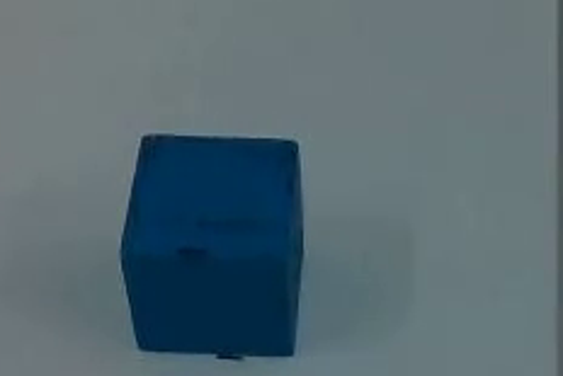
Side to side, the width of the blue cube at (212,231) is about 53mm.
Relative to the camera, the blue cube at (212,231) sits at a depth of 429mm.
